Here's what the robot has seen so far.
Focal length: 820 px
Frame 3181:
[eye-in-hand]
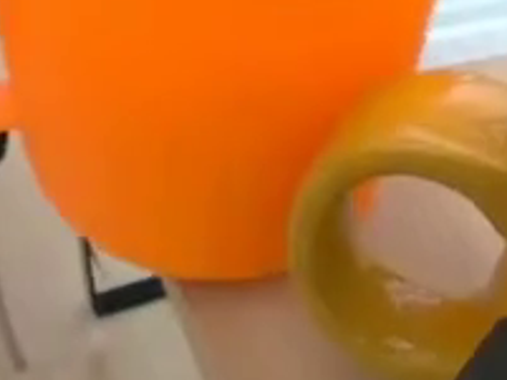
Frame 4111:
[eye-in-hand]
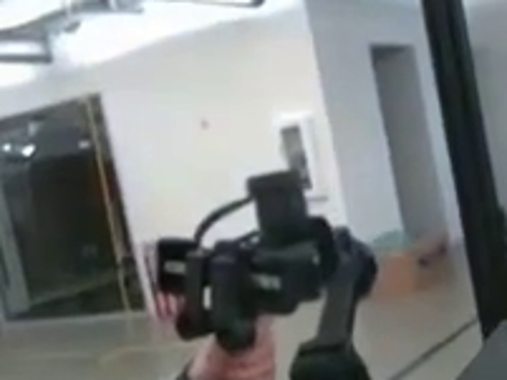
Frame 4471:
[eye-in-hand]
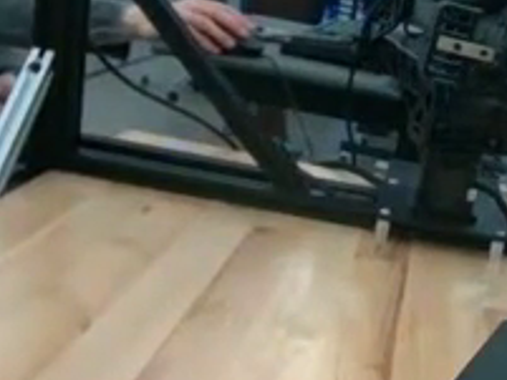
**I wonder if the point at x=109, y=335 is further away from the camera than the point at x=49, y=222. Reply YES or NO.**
NO.

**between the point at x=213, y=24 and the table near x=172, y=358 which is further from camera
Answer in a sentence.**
The point at x=213, y=24 lies farther out.

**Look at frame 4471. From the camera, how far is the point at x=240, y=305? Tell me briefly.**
Depth: 0.582m.

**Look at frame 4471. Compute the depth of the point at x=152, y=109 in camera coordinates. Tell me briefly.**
Maybe 0.944m.

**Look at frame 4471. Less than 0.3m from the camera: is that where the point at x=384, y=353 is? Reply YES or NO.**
NO.

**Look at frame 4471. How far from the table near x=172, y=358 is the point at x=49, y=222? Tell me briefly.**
Roughly 0.219m in a straight line.

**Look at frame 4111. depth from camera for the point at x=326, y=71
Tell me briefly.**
Approximately 5.478m.

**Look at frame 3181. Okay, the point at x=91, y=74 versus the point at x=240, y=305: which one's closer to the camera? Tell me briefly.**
The point at x=91, y=74, it seems.

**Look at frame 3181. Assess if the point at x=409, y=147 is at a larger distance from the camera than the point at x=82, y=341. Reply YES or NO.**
NO.

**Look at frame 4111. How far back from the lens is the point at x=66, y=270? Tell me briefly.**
Around 5.864m.

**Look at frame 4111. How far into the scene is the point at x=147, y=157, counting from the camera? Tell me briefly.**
5.755m.

